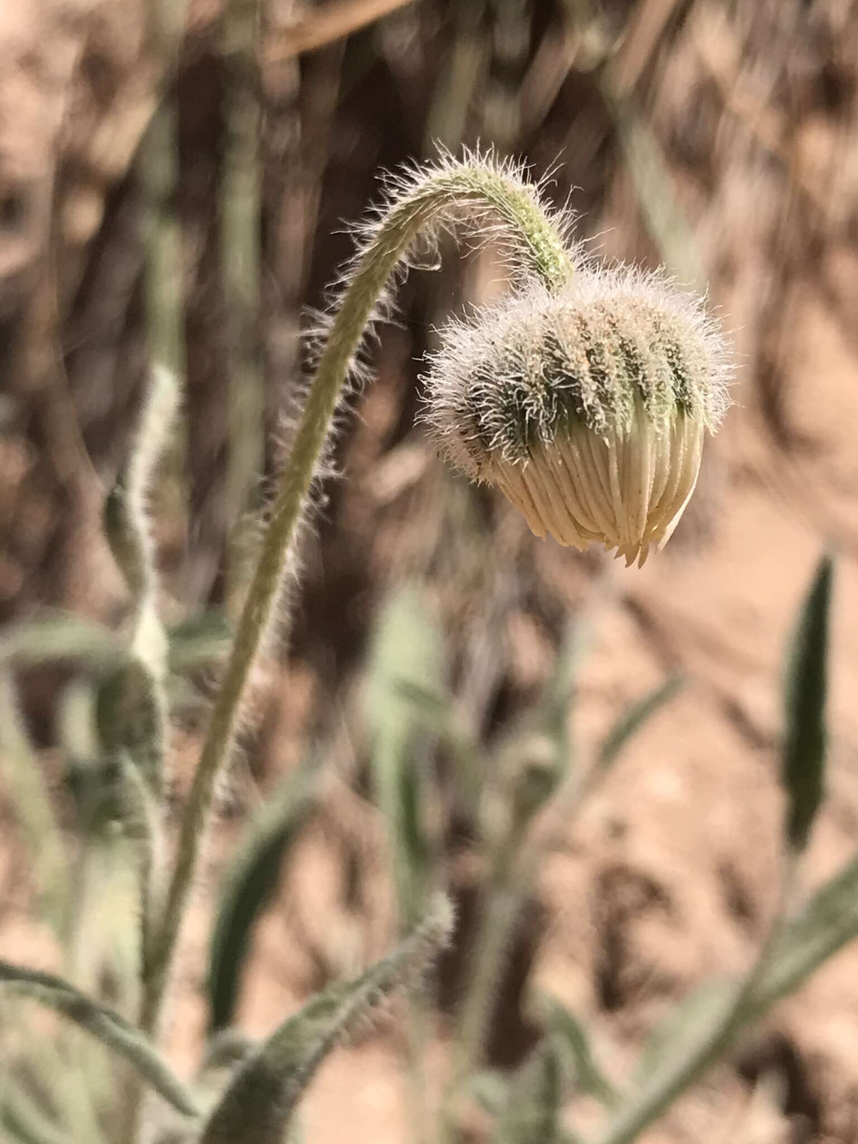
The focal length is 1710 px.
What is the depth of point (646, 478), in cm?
6.8
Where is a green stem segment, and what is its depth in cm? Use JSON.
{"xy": [308, 447], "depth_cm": 7.2}
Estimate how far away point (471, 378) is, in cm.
7.0
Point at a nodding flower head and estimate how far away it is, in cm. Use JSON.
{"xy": [585, 404], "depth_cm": 6.7}
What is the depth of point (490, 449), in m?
0.069
